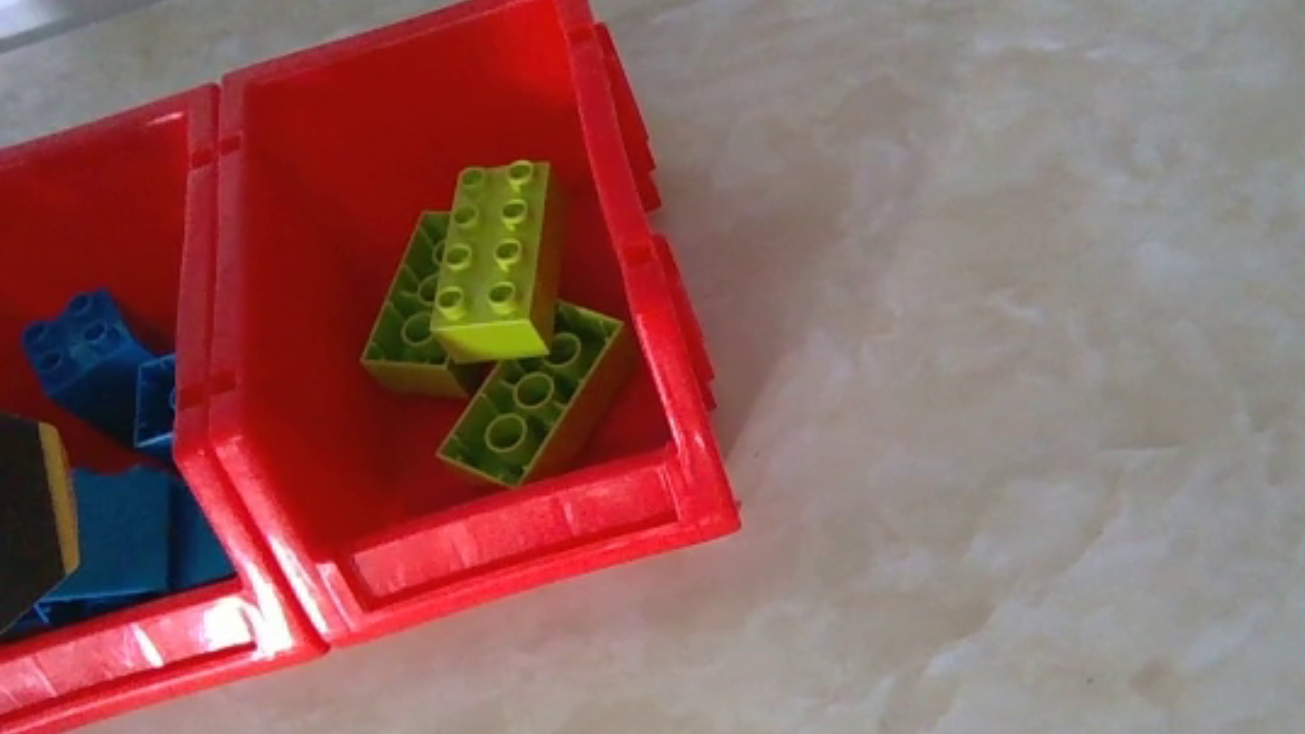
Does the width of the green lego seen at <499, 273> exceed 7 centimeters? (yes/no)
Answer:
No
Tell me the distance from the viewpoint to the blue lego seen at <83, 353>. I need it in cm. Answer in a sentence.
Answer:
The z-distance from the camera to the blue lego seen at <83, 353> is 30.9 centimeters.
Camera distance of the long lime-green studded brick seen at <407, 360>? I need it in cm. Answer in a sentence.
Answer:
The distance between the camera and the long lime-green studded brick seen at <407, 360> comes out to 32.2 centimeters.
